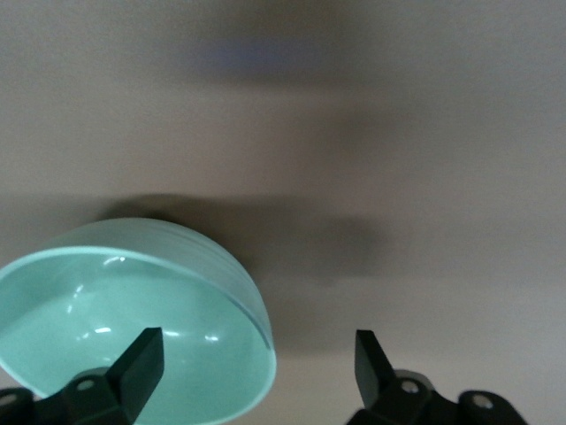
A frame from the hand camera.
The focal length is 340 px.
So if I just push forward from here, do I pass within 0.044 meters of the green bowl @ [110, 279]? Format: JSON -> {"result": false}
Tell me whether the jaws would still fall short of the green bowl once pushed 0.09 meters along their axis. Format: JSON -> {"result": false}
